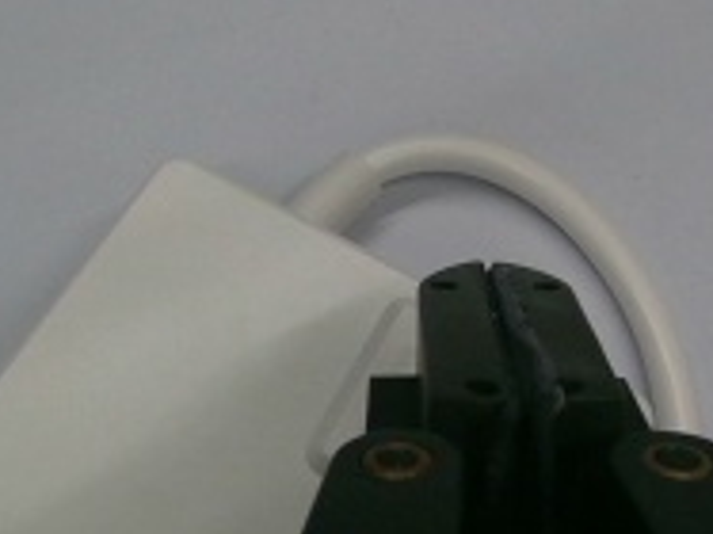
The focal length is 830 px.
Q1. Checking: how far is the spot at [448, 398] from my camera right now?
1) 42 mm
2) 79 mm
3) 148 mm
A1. 2

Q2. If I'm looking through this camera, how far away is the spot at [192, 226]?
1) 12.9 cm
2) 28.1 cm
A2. 1

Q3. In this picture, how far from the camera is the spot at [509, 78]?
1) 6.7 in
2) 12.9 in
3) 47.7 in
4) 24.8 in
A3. 1

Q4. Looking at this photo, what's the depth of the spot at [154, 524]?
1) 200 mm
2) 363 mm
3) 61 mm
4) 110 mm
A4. 4

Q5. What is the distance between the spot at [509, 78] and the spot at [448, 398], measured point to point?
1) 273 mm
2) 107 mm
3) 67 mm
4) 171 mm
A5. 2

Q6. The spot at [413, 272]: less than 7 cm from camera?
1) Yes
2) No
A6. 2

